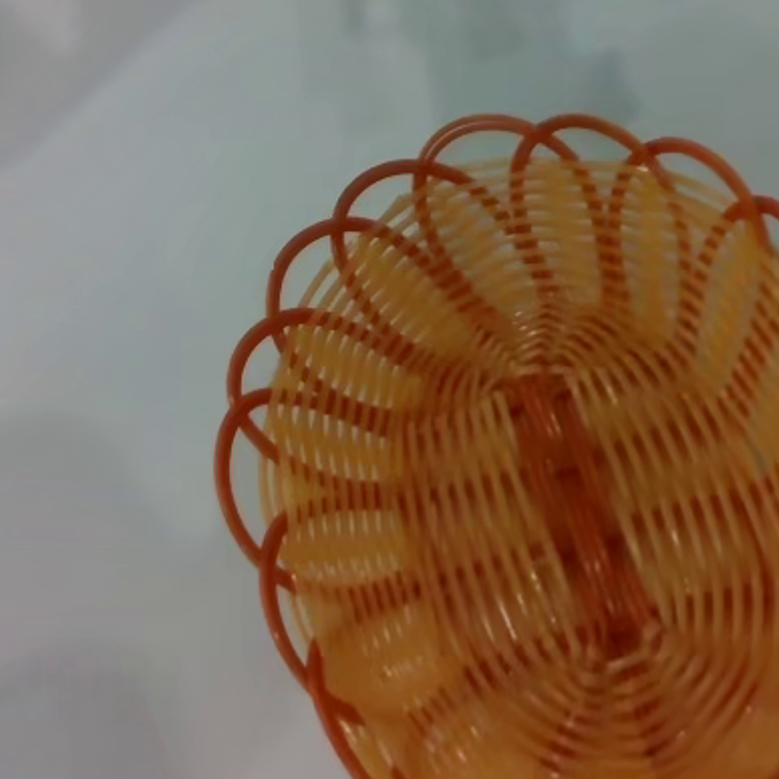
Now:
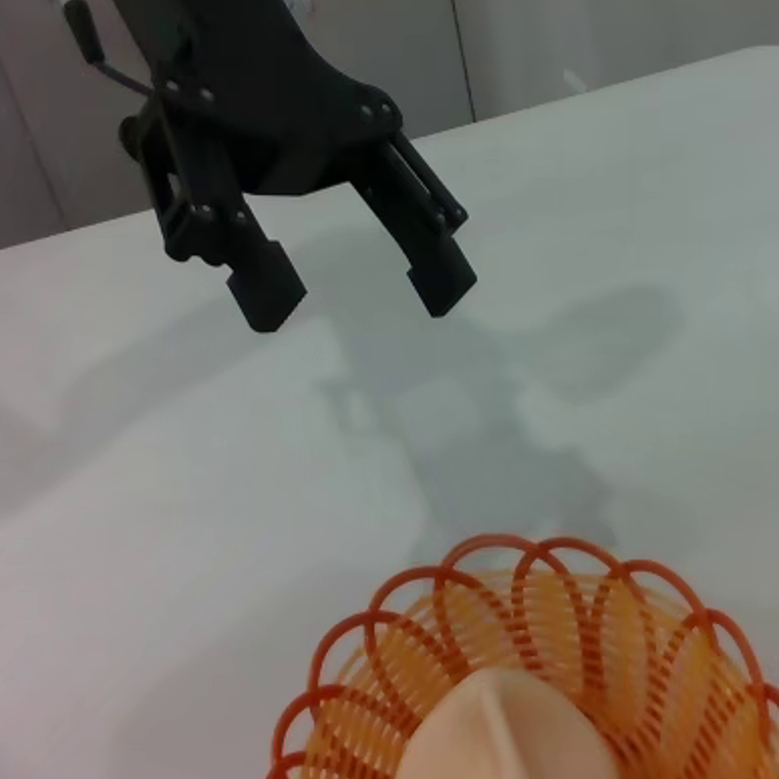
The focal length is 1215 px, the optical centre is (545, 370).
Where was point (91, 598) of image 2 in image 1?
[46, 222]
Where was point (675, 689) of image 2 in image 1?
[713, 295]
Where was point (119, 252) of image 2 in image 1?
out of view
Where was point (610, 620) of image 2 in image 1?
[633, 216]
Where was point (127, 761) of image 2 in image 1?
[99, 401]
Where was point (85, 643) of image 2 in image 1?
[43, 272]
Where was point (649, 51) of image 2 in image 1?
out of view
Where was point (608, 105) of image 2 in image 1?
out of view
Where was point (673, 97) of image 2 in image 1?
out of view
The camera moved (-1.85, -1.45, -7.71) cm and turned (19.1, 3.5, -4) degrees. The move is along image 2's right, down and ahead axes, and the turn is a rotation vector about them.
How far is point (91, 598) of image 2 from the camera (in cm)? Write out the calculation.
Match in image 1: (46, 222)
Lens distortion: small
With the camera's turn undone = (46, 222) rotated by (-19.1, -3.5, 4) degrees = (-52, 594)
Disparity in x = -52 − 91 = -143 px
Pixels from centre = -52 − 545 = -597 px
Depth = (focal length × move right − pixels from centre × move ahead) ÷ disparity = (1215 × (-1.85) − (-597) × (-7.71)) ÷ (-143) = (-2247.75 − 4602.87) ÷ (-143) = -6850.62 ÷ (-143) = 47.9 cm
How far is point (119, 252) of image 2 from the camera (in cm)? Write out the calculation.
Match in image 1: out of view, so can't triangulate
Estimated depth ≈ 72.2 cm
